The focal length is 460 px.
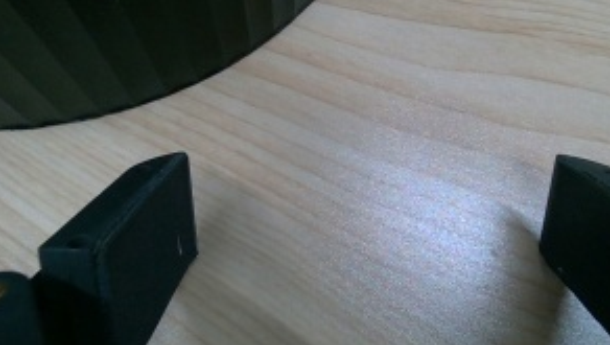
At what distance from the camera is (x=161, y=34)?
0.102 m

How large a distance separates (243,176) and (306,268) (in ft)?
0.089

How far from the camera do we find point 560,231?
0.081 metres

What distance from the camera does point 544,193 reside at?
0.346 ft

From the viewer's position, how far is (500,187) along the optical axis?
0.107 meters

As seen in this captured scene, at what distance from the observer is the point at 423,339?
93 millimetres

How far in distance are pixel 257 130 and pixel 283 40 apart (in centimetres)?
3.0

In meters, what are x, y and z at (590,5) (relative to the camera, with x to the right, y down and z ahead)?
(0.087, -0.051, 0.131)

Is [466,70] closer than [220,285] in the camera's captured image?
No

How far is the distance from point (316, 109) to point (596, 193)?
68 mm

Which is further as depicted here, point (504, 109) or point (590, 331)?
point (504, 109)

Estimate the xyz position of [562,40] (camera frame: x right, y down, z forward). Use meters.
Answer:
(0.075, -0.038, 0.125)

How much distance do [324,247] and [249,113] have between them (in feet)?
0.133

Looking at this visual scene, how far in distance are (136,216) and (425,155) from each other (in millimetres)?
70

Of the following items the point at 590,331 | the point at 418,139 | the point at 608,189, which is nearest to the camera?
the point at 608,189

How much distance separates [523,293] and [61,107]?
11.5 centimetres

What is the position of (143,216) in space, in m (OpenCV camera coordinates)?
(-0.024, 0.006, 0.070)

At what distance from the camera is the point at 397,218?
0.342 feet

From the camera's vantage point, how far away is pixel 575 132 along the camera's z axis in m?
0.112

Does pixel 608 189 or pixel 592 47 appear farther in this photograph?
pixel 592 47

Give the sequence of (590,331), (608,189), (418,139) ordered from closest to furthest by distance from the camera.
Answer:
(608,189), (590,331), (418,139)

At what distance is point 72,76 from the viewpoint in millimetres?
103

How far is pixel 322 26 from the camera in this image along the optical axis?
5.14 inches
